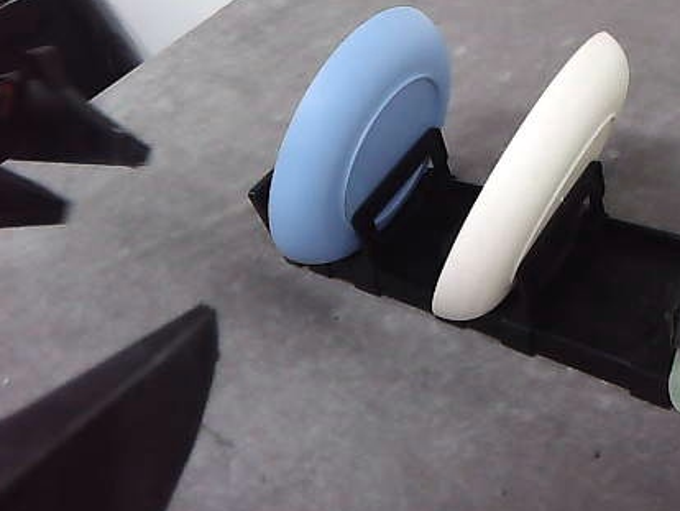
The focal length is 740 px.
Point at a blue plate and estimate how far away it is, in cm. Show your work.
Position in the image: (376, 94)
Edges: (278, 247), (431, 23)
Apparent span = √((431 − 278)² + (247 − 23)²) = 271 px
Real span ≈ 18.4 cm
Distance = focal length × real span ÷ apparent span = 740 × 18.4 ÷ 271 = 50.2 cm
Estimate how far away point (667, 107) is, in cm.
62.9
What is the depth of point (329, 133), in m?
0.451
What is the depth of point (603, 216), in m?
0.526
